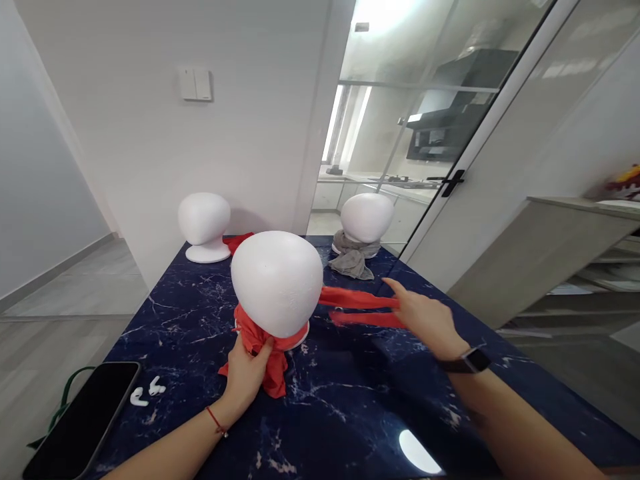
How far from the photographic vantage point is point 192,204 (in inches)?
20.15

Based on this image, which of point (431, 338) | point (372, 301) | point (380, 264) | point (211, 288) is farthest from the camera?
point (380, 264)

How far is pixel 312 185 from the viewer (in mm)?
837

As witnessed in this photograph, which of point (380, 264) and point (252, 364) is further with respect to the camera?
point (380, 264)

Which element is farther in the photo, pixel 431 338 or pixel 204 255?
pixel 204 255

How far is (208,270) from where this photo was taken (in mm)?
585

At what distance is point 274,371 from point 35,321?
1.791m

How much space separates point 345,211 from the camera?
77.6 centimetres

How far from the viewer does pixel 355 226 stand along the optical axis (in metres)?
0.757

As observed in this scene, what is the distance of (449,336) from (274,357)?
0.272 m

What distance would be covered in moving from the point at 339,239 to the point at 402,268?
0.783 ft

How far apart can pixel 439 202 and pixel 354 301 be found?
46.15 inches

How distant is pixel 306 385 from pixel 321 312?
0.191m

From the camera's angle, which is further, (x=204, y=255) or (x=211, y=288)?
(x=204, y=255)

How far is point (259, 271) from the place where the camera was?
29.2 cm

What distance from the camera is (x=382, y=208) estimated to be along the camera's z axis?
74.9 cm

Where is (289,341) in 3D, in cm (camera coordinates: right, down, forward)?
(-5.4, 24.4, 37.1)

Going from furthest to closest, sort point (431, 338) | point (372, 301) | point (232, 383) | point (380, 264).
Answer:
point (380, 264)
point (372, 301)
point (431, 338)
point (232, 383)

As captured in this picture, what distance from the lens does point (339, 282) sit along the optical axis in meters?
0.663

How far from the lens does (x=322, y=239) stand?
3.005 feet

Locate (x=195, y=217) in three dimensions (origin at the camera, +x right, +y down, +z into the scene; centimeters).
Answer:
(-34.4, -8.4, 51.5)

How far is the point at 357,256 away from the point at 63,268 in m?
2.581

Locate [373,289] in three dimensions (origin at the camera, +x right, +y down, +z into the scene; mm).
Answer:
(146, 188, 662)
